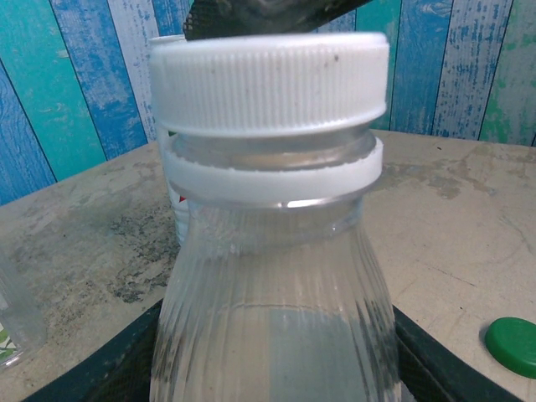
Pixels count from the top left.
The white ridged cap at 304,83 is how far from the camera?
Answer:
2.0 in
What's the camera depth reading for the dark green cap at 511,337?
Answer:
8.6 in
Longest side of the white ridged cap at 304,83 — how long?
Answer:
1.7 in
In the real world, how wide is the white ridged cap at 304,83?
Answer:
0.6 in
